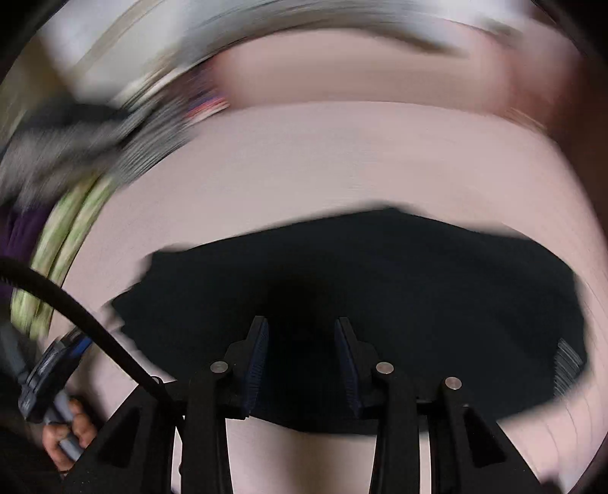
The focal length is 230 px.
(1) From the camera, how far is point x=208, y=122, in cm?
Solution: 42.9 cm
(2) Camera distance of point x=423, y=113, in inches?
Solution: 10.3 in
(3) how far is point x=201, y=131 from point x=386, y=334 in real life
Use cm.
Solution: 49.4 cm
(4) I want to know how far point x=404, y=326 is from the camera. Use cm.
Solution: 14.3 cm
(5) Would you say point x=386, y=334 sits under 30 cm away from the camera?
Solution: yes
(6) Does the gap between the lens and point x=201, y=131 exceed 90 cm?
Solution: no
